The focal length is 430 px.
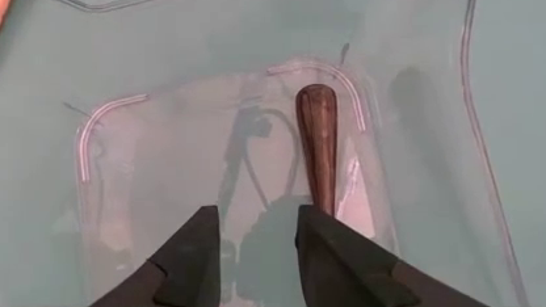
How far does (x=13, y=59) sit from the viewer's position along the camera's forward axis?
0.23 meters

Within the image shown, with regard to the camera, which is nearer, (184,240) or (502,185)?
(184,240)

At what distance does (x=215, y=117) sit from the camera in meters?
0.21

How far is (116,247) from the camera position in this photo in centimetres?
20.6

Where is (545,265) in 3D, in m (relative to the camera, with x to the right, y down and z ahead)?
(0.115, 0.048, 0.197)

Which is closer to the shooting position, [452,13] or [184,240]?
[184,240]

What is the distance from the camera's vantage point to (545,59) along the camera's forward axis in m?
0.21

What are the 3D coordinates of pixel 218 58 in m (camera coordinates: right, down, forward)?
(-0.029, -0.049, 0.220)

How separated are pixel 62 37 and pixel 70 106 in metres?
0.04

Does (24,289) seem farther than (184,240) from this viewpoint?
Yes

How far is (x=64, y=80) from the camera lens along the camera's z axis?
0.22m

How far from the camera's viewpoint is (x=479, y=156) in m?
0.21

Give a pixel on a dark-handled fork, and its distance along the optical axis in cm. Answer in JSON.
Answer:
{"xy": [320, 143], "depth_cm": 20.6}

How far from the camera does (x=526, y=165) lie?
0.20 meters

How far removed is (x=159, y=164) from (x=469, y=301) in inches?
6.68

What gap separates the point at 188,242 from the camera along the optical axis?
83 mm

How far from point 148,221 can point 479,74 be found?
0.17 meters

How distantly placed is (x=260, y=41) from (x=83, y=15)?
0.10 metres
